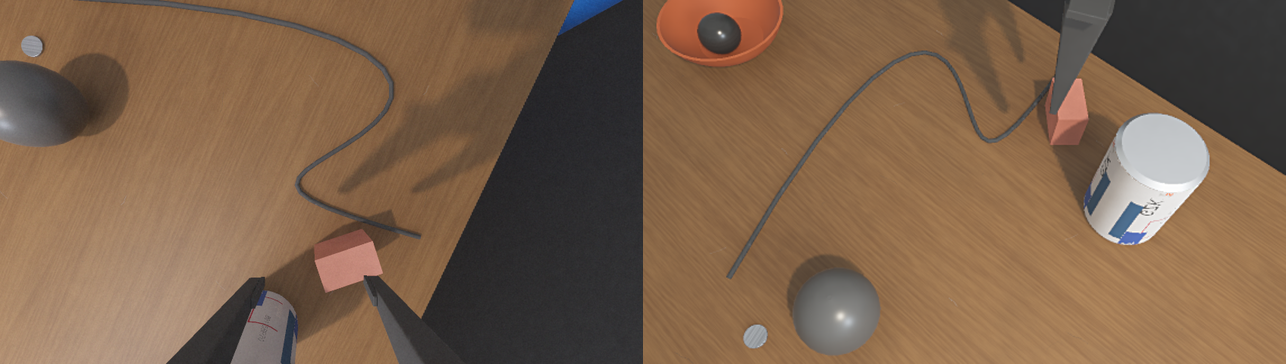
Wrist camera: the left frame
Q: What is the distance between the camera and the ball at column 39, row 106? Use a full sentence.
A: The camera sees the ball at column 39, row 106 at a depth of 17.6 cm.
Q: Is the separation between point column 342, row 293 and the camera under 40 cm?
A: Yes
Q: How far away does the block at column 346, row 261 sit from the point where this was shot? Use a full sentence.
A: From the viewpoint of this photo, the block at column 346, row 261 is 20.0 cm away.
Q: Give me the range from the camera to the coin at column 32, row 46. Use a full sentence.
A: The distance between the lens and the coin at column 32, row 46 is 22.1 cm.
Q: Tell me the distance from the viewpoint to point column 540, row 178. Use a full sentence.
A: Along the camera's viewing axis, point column 540, row 178 is 51.1 cm out.
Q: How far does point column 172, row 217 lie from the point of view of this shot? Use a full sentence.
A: In this image, the depth of point column 172, row 217 is roughly 23.6 cm.
